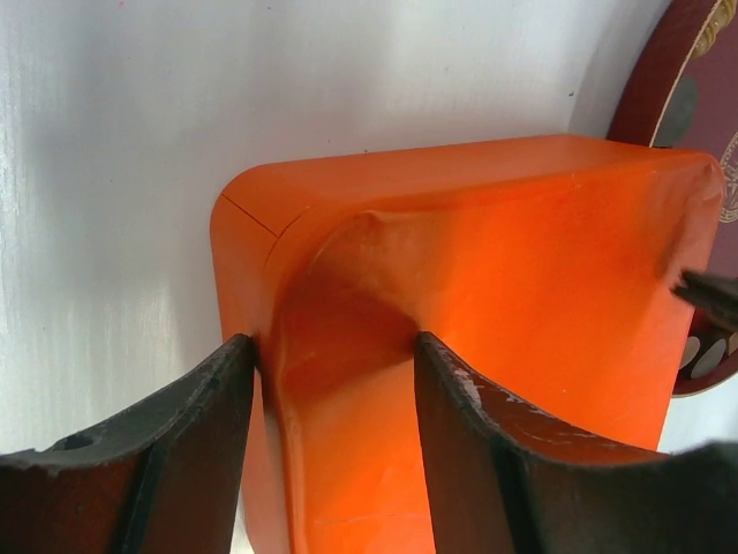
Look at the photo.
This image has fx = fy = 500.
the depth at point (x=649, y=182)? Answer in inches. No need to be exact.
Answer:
7 inches
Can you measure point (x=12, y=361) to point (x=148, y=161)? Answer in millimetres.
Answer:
74 millimetres
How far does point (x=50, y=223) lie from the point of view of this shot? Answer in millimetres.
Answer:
138 millimetres
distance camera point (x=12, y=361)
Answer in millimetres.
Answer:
145 millimetres
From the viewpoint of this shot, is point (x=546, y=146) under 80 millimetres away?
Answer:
No
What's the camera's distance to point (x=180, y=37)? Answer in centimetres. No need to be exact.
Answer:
14 centimetres
